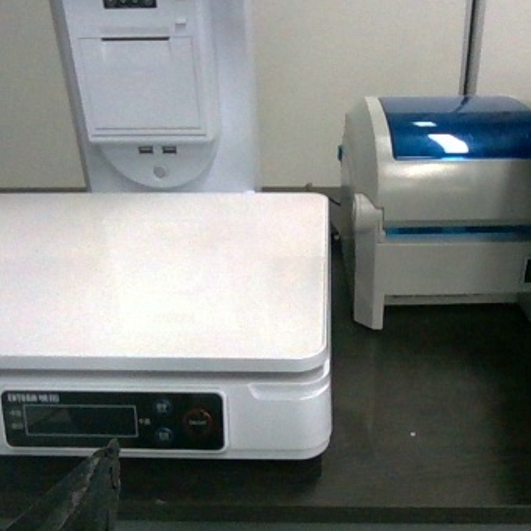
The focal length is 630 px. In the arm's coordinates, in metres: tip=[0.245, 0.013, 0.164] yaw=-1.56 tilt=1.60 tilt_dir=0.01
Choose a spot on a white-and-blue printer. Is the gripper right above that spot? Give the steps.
White-and-blue printer: at (456, 202)
Where the gripper would land: below the image
Offset right in the image ≈ 0.097 m
Offset up in the image ≈ 0.399 m
Image right, in the arm's axes = (cos(yaw), sin(yaw)) = (cos(-1.56), sin(-1.56)) = (0.011, -1.000)
Image up, in the arm's axes = (-sin(yaw), cos(yaw)) = (1.000, 0.011)
Move = offset right × image right + offset up × image up = 0.097 × (0.011, -1.000) + 0.399 × (1.000, 0.011) = (0.400, -0.093) m
New position = tip + move = (0.245, 0.013) + (0.400, -0.093) = (0.645, -0.080) m
Distance to move = √(0.400² + (-0.093)²) = 0.411 m
Lined up (within 0.02 m)? 0.411 ≥ 0.02, so no
